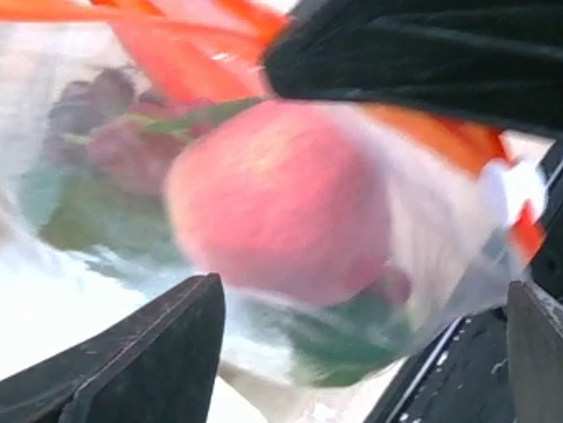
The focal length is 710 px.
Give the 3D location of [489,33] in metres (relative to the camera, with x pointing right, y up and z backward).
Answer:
(0.043, 0.037, -0.142)

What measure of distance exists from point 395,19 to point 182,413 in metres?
0.088

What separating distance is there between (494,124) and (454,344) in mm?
311

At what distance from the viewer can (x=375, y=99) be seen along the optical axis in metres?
0.167

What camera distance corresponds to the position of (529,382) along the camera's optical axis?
117 millimetres

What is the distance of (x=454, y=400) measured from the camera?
1.419ft

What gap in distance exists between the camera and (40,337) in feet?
1.322

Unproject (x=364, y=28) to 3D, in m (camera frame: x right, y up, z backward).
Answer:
(0.018, 0.040, -0.154)

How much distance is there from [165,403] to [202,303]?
23 millimetres

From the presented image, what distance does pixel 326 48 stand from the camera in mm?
162

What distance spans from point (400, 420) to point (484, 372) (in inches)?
2.46

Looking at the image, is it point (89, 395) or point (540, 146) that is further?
point (540, 146)

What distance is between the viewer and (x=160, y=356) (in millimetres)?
113

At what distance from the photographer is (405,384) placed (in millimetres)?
434

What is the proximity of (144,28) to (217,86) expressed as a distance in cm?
2.4

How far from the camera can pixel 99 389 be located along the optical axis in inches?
3.65

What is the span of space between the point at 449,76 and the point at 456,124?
0.014 metres

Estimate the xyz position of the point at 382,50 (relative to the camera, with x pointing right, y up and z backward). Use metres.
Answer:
(0.023, 0.036, -0.157)

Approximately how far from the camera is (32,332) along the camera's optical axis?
40.3 centimetres
